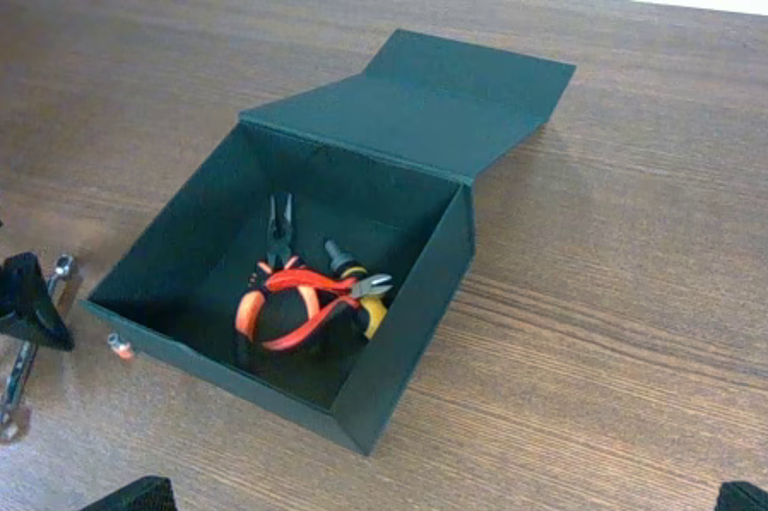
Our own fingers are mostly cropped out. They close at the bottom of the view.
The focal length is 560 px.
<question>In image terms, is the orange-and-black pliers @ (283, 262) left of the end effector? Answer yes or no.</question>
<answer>yes</answer>
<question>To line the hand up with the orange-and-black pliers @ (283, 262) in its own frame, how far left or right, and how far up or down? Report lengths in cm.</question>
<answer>You'd move 13.1 centimeters to the left and 8.2 centimeters down.</answer>
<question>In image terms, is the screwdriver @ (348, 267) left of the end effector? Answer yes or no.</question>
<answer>yes</answer>
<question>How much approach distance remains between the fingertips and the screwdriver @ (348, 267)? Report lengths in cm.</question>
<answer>Estimated 32.5 centimeters.</answer>
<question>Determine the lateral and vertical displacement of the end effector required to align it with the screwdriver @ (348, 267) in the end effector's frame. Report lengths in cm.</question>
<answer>The in-plane displacement from the gripper axis to the screwdriver @ (348, 267) amounts to 7.5 centimeters to the left and 7.8 centimeters down.</answer>
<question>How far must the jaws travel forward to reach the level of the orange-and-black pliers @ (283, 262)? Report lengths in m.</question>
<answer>The orange-and-black pliers @ (283, 262) is 0.347 meters ahead.</answer>
